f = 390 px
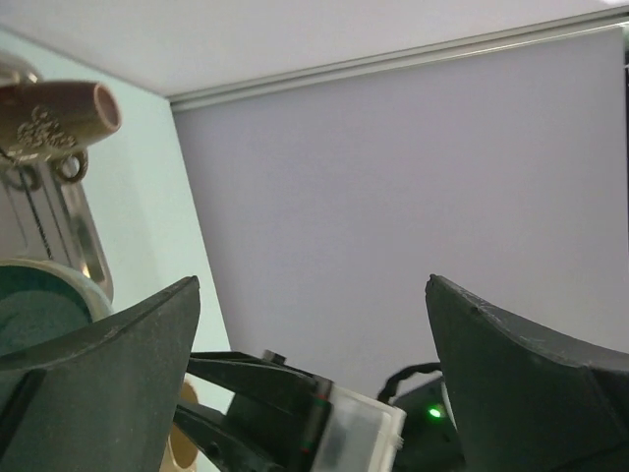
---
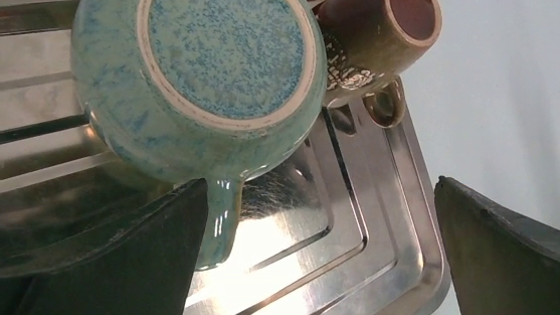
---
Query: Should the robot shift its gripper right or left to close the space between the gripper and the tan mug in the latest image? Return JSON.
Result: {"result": "right"}
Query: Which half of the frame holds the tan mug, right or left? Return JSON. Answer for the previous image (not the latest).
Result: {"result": "left"}
